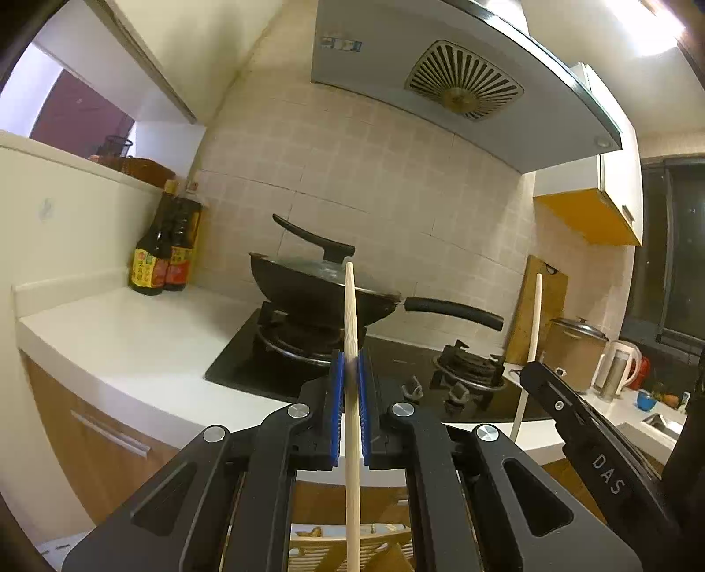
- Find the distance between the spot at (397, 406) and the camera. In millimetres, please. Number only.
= 75
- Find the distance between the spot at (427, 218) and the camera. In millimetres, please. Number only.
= 859
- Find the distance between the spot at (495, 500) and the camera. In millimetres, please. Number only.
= 40
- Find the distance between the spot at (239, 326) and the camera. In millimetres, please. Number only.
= 548
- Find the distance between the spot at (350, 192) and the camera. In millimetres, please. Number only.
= 806
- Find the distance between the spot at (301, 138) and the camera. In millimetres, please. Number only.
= 753
